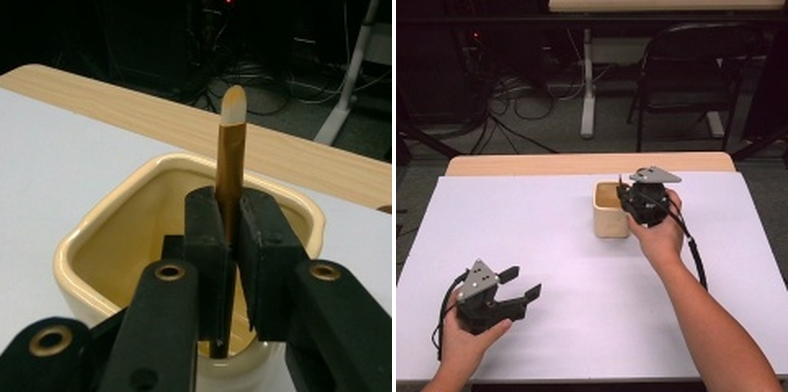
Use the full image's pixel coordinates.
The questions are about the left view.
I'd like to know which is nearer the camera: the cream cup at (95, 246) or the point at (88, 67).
The cream cup at (95, 246).
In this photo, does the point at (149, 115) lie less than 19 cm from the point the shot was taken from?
Nope.
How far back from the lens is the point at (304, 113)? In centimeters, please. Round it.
Approximately 156 cm.
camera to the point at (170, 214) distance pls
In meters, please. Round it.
Approximately 0.18 m.
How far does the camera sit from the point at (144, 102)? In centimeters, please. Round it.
Approximately 45 cm.
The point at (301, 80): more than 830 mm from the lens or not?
Yep.
